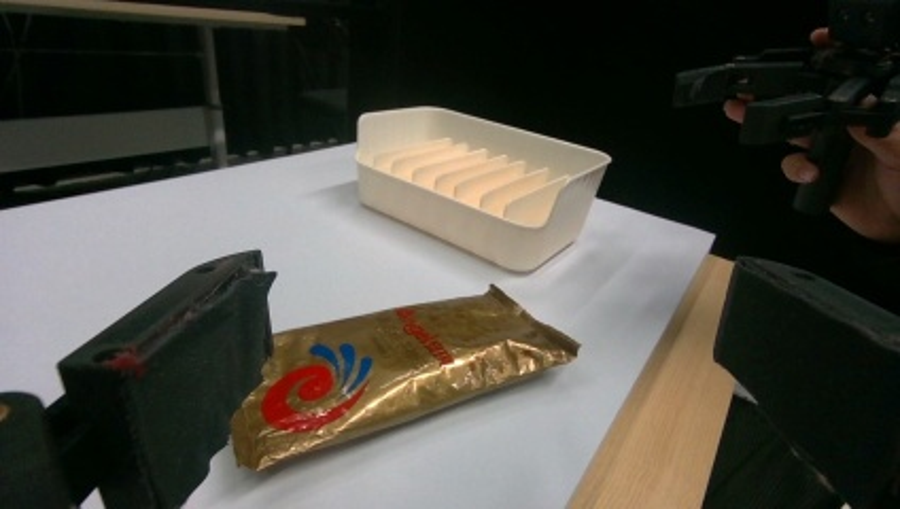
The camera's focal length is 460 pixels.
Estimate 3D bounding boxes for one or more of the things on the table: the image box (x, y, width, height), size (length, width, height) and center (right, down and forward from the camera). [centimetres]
1. gold foil packet: [231, 284, 348, 187]; [19.1, 7.6, 2.8]; [-2.4, 6.4, 26.6] cm

